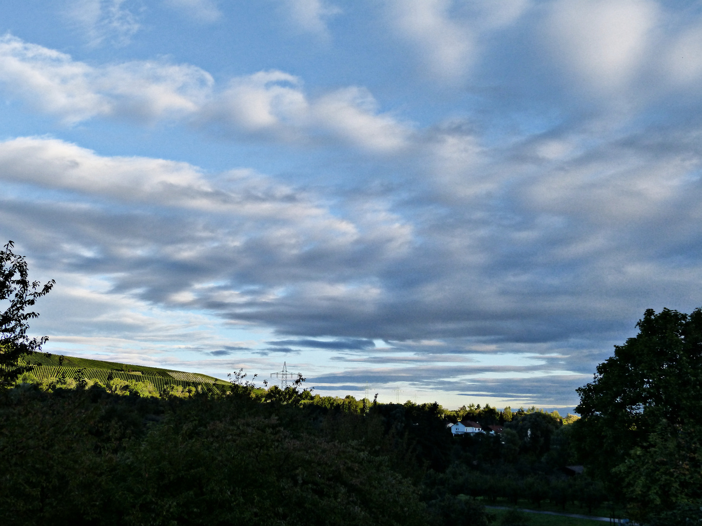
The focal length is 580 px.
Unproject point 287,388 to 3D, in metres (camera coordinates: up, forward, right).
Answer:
(-9.14, 42.09, -4.59)

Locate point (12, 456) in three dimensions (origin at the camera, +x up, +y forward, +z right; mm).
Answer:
(-4361, 13016, -7620)

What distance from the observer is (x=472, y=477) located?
237 feet

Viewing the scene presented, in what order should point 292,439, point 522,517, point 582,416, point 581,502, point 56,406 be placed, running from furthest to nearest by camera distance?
point 581,502 > point 522,517 > point 582,416 > point 292,439 > point 56,406

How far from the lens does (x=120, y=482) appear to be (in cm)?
1666

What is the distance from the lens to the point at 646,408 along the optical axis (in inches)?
1289

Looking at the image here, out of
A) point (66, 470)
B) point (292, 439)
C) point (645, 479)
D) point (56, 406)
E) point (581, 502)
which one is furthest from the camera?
point (581, 502)

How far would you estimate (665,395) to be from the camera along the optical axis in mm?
32594

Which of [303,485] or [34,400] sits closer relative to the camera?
[303,485]

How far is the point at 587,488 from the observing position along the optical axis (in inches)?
2625

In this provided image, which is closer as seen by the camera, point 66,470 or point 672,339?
point 66,470

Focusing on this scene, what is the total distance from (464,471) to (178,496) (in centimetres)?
6670

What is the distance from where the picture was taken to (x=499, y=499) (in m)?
77.9

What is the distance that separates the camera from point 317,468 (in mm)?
19812

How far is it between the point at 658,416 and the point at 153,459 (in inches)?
1095

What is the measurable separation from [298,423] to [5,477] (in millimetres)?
21102

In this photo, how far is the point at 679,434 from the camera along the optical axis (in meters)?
29.9

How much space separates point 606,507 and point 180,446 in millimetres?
68270

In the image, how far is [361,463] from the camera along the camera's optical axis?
23.0m

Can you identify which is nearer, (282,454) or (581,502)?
(282,454)

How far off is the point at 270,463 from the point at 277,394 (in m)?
21.1

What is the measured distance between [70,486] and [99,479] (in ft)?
2.20

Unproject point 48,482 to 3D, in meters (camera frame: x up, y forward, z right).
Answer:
(-5.56, 14.64, -7.65)
